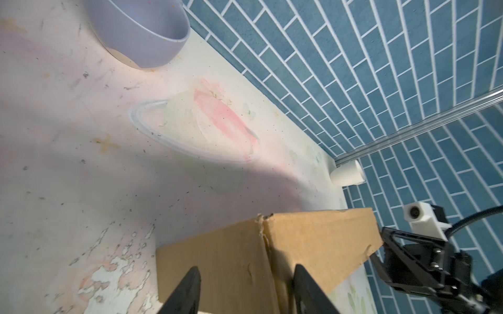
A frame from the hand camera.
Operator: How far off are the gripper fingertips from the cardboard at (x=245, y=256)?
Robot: 5 millimetres
